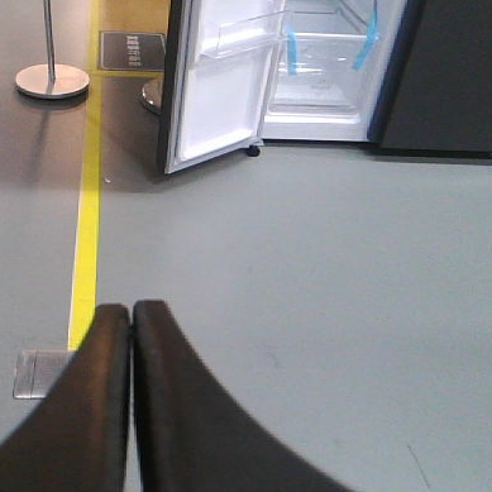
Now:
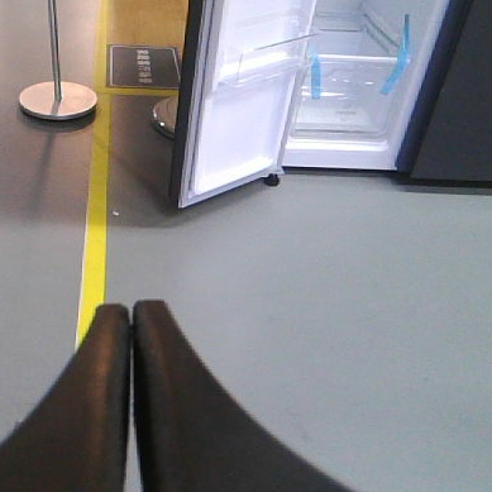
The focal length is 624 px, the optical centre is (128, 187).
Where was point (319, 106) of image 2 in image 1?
[295, 82]
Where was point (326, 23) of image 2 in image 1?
[302, 6]
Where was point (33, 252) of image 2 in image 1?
[31, 214]
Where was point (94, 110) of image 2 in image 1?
[86, 90]
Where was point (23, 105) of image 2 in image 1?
[19, 85]
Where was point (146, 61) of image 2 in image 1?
[135, 46]
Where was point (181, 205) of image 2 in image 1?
[168, 171]
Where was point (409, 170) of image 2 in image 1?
[379, 141]
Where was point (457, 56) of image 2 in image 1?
[420, 32]
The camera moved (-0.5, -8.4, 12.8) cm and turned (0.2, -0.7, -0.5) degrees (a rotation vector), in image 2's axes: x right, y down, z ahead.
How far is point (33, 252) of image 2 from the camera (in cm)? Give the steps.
Match in image 1: (31, 214)
Lens distortion: small
Without the rotation = (31, 214) rotated by (-0.2, 0.7, 0.5) degrees = (39, 215)
Parallax in y = 215 - 252 = -37 px
Pixels from centre = 215 - 187 = 28 px
Depth = (focal length × move down - pixels from centre × move ahead) / parallax = (624 × (-8.4) - 28 × 12.8) / (-37) = (-5241.6 - 358.4) / (-37) = -5600 / (-37) = 151.4 cm
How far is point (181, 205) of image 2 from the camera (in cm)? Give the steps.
Match in image 1: (168, 171)
Lens distortion: small
Without the rotation = (168, 171) rotated by (-0.2, 0.7, 0.5) degrees = (176, 174)
Parallax in y = 174 - 205 = -31 px
Pixels from centre = 174 - 187 = -13 px
Depth = (focal length × move down - pixels from centre × move ahead) / parallax = (624 × (-8.4) - (-13) × 12.8) / (-31) = (-5241.6 - (-166.4)) / (-31) = -5075.2 / (-31) = 163.7 cm
